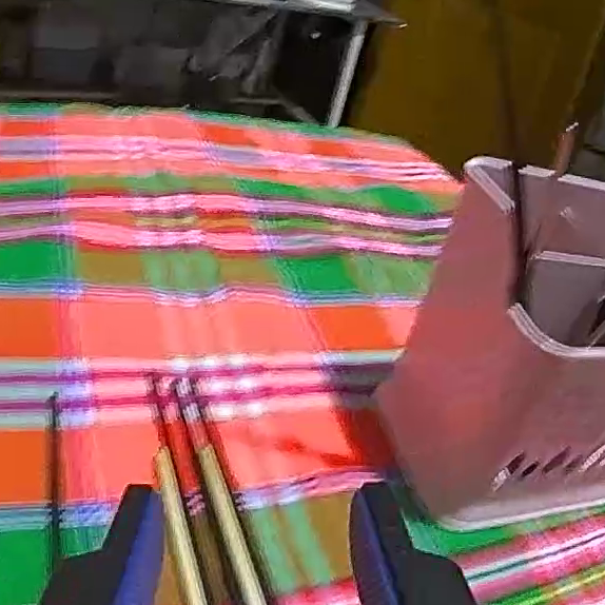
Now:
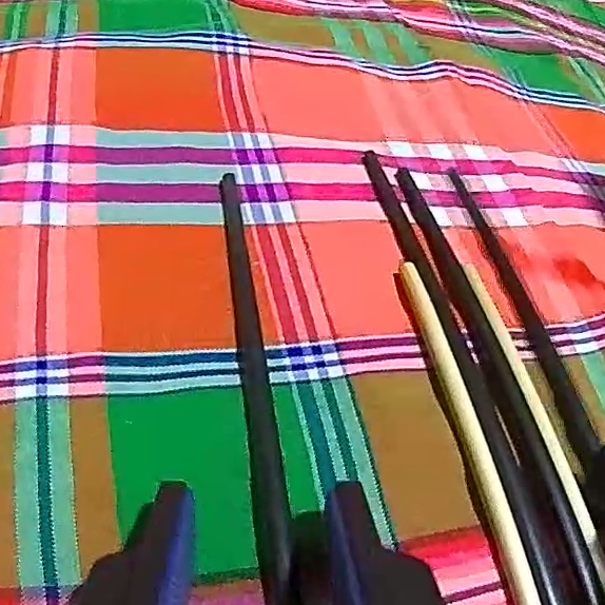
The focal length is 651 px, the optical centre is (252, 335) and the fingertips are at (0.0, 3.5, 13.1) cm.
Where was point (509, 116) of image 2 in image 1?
[278, 323]
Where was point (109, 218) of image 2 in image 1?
out of view
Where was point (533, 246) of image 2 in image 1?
[264, 429]
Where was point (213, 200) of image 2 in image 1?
[45, 410]
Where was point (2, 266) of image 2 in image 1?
out of view
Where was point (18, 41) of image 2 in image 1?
out of view
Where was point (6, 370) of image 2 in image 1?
out of view
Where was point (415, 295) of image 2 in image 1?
[161, 472]
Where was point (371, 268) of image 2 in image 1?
[142, 452]
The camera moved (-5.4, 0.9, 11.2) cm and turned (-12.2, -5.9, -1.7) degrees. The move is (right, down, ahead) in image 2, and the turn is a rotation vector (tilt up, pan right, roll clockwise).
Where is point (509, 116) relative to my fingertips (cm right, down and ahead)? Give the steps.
In image 1: (278, 323)
Lens distortion: too large to triangulate
Estimated depth ≈ 24.7 cm
Right of the camera ≈ 10.8 cm
Down from the camera ≈ -9.2 cm
From the fingertips = (right, down, depth) − fingertips = (10.8, -9.2, 24.7) − (0.0, 3.5, 13.1) = (10.8, -12.7, 11.6) cm
Between the fingers? no
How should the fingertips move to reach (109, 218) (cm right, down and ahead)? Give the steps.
In image 1: out of view, so can't triangulate
Estimated depth ≈ 17.0 cm
Right of the camera ≈ -3.9 cm
Down from the camera ≈ -3.1 cm
From the fingertips = (right, down, depth) − fingertips = (-3.9, -3.1, 17.0) − (0.0, 3.5, 13.1) = (-3.9, -6.6, 3.9) cm
Between the fingers? no
